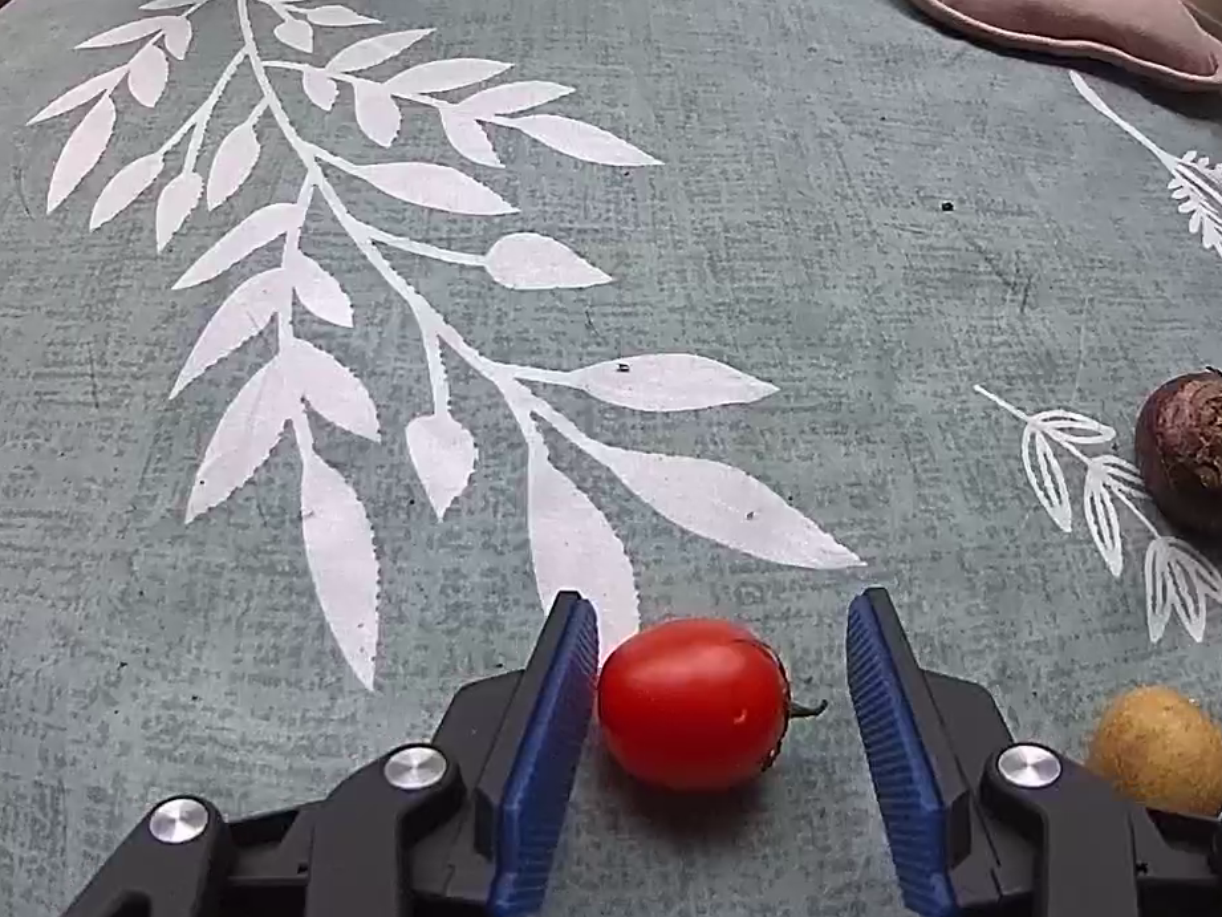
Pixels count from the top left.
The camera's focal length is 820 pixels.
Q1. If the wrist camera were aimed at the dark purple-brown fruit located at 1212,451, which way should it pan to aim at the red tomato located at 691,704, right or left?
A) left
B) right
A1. A) left

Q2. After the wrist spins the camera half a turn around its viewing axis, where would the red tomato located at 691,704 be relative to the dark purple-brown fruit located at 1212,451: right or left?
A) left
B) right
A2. B) right

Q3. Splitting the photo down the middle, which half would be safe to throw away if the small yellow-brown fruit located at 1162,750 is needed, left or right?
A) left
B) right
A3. A) left

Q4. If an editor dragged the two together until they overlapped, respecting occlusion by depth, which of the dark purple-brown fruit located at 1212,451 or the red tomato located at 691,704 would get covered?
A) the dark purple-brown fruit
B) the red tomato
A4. A) the dark purple-brown fruit

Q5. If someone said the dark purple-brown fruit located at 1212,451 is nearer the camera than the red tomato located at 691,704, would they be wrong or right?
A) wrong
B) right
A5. A) wrong

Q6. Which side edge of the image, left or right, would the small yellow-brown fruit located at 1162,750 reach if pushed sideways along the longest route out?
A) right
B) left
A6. B) left

